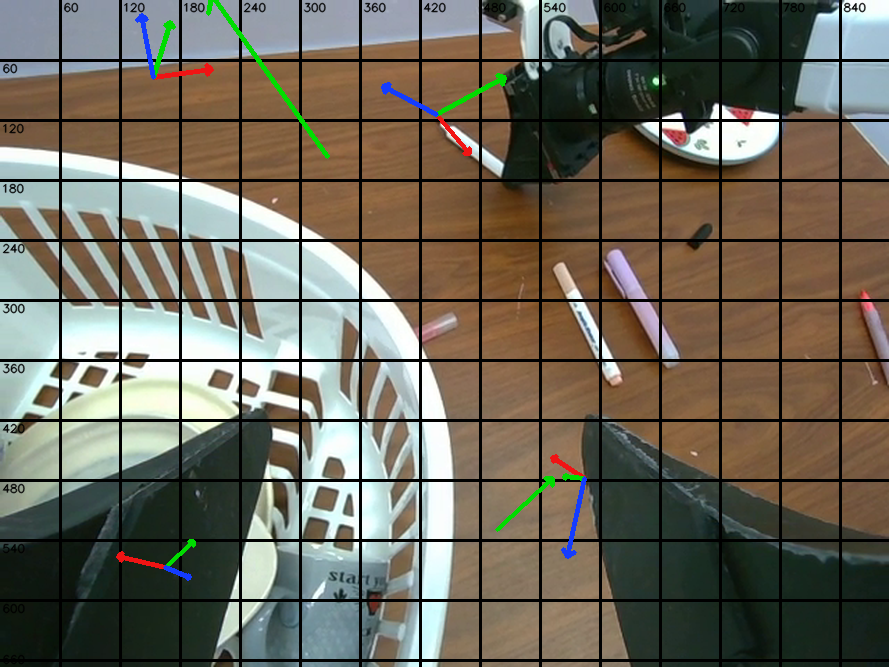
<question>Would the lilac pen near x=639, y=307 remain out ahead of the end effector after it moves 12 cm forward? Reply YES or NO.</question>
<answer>YES.</answer>
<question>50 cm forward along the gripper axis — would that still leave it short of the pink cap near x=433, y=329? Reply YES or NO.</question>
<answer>NO.</answer>
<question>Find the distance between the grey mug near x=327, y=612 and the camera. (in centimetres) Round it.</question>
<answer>28</answer>
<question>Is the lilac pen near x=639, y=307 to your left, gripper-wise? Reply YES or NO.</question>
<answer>NO.</answer>
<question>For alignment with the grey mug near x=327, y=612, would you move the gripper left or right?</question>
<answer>left</answer>
